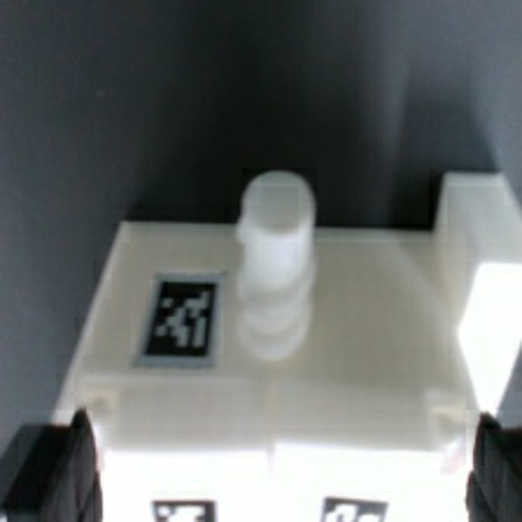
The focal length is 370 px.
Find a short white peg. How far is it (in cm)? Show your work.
Pixel: (276, 234)
Endpoints: (240, 265), (312, 267)
Span in pixels = √((312 − 240)² + (267 − 265)²) = 72 px
True span ≈ 2.1 cm
Distance from the camera = focal length × true span / span in pixels = 370 × 2.1 / 72 = 10.8 cm
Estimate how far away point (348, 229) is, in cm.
14.3
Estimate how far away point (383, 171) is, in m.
0.134
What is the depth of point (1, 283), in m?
0.158
